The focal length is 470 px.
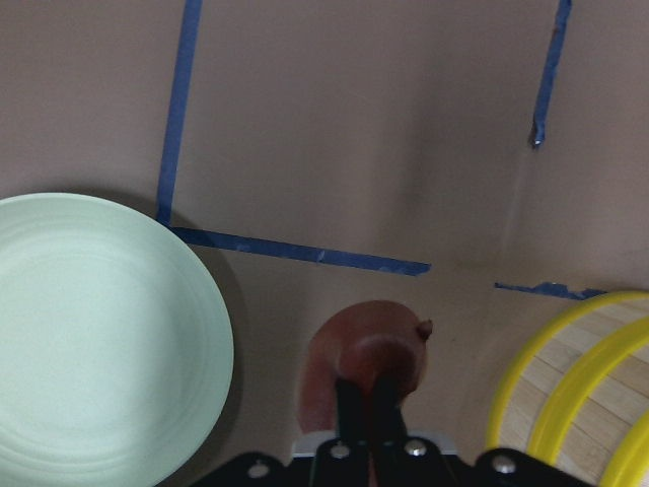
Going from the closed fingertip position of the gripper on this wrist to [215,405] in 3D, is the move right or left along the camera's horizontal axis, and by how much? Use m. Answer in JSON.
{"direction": "left", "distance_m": 0.083}

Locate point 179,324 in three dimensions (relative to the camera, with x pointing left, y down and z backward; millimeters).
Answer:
(97, 52, -309)

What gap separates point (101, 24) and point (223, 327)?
0.652ft

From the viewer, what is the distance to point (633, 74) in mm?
340

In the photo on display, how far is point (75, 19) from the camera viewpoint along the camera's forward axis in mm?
282

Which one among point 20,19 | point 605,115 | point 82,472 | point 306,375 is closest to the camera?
point 306,375

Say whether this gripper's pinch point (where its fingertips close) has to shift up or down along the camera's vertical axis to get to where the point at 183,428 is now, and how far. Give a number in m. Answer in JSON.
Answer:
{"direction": "down", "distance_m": 0.062}

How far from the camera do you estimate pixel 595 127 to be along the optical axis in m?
0.34

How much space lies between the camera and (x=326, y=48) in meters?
0.31

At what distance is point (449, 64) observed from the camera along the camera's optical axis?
31.9 cm

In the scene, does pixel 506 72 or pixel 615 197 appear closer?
pixel 506 72

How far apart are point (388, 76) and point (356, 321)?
200 millimetres

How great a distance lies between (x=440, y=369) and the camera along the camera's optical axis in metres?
0.35

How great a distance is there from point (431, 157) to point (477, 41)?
0.08 meters

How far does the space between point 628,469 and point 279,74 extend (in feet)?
0.98

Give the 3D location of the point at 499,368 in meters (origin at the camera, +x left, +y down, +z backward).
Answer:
(-0.130, 0.093, -0.354)

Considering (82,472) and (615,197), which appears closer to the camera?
(82,472)

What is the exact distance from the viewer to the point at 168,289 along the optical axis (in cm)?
30.5

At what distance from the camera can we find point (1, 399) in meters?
0.30

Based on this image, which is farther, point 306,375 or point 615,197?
point 615,197

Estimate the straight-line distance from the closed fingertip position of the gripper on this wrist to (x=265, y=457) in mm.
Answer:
58

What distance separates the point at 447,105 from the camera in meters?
0.32

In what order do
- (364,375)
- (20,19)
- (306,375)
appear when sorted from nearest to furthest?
(364,375), (306,375), (20,19)

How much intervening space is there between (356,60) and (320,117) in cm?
4.4

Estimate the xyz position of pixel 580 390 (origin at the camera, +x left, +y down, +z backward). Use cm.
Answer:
(-15.1, 8.6, -27.9)

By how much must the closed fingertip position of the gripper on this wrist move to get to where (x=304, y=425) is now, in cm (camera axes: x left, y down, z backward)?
(2.1, 0.9, -1.4)

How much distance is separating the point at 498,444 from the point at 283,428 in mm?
156
